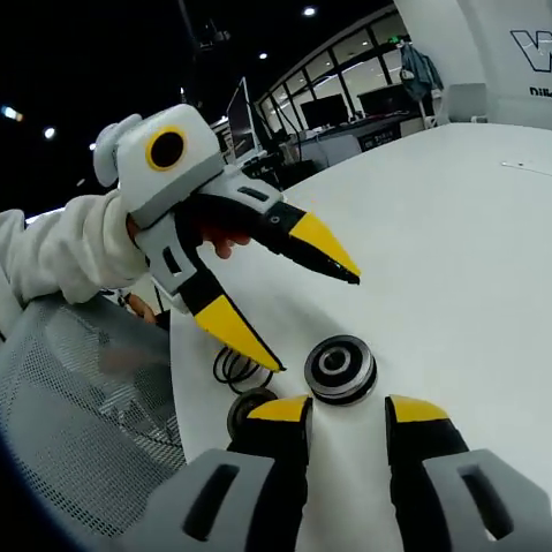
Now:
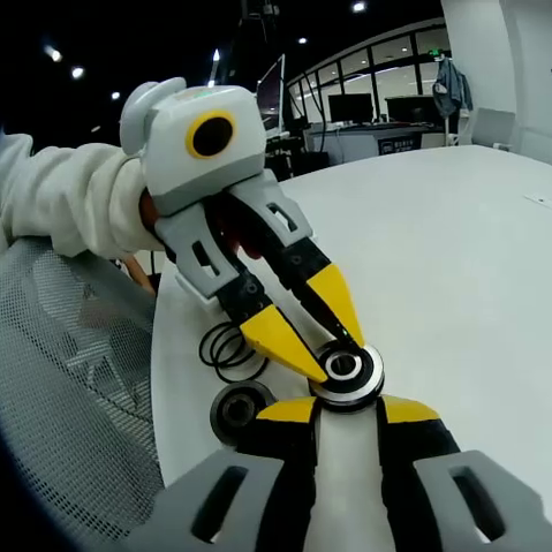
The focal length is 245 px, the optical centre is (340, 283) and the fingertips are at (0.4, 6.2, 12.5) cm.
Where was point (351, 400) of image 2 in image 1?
[342, 392]
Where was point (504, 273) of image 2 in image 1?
[490, 245]
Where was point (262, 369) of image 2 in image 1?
[269, 377]
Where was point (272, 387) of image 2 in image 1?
[277, 391]
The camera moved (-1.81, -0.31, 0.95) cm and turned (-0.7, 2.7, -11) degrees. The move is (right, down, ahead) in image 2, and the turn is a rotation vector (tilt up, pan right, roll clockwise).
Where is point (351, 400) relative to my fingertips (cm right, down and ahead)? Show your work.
Same point in image 1: (342, 392)
Lens distortion: too large to triangulate
Estimated depth: about 11.1 cm
Right of the camera: about 0.5 cm
Down from the camera: about 5.8 cm
Offset = (right, down, depth) - fingertips = (0.5, 5.8, 11.1) - (0.4, 6.2, 12.5) = (0.1, -0.4, -1.4) cm
Would the fingertips close on that exact spot? yes
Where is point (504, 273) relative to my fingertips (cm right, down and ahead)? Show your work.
Same point in image 1: (490, 245)
Lens distortion: too large to triangulate
Estimated depth: about 18.6 cm
Right of the camera: about 14.8 cm
Down from the camera: about -0.9 cm
Offset = (right, down, depth) - fingertips = (14.8, -0.9, 18.6) - (0.4, 6.2, 12.5) = (14.4, -7.1, 6.1) cm
Would the fingertips close on that exact spot? no
